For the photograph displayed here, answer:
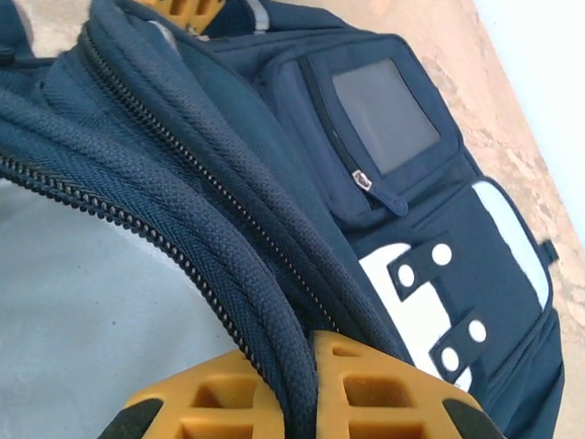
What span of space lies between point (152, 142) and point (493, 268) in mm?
275

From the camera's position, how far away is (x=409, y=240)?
25.8 centimetres

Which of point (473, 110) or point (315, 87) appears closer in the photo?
point (315, 87)

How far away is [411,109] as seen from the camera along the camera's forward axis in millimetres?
308

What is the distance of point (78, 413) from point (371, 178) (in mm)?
197

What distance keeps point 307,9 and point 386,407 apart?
0.29 m

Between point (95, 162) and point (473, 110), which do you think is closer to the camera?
point (95, 162)

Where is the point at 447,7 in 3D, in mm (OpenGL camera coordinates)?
(201, 275, -502)

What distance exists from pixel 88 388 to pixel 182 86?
0.490ft

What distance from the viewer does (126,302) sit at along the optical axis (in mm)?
183

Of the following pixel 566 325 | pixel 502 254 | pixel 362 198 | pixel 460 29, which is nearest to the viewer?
pixel 362 198

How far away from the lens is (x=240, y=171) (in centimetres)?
7.9

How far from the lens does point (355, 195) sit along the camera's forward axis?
0.810 ft

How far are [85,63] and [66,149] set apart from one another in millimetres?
27

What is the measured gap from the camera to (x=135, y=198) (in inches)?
2.68

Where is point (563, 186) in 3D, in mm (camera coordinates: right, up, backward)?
(371, 45, -534)

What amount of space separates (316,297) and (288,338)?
0.074 feet

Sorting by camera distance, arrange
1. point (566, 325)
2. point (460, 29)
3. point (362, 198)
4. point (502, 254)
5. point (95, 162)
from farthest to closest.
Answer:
point (460, 29), point (566, 325), point (502, 254), point (362, 198), point (95, 162)

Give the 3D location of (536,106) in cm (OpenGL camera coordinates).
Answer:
(34.5, 15.9, -54.7)

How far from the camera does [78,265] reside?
0.18m

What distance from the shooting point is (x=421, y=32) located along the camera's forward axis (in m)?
0.46

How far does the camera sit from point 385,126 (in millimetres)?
285
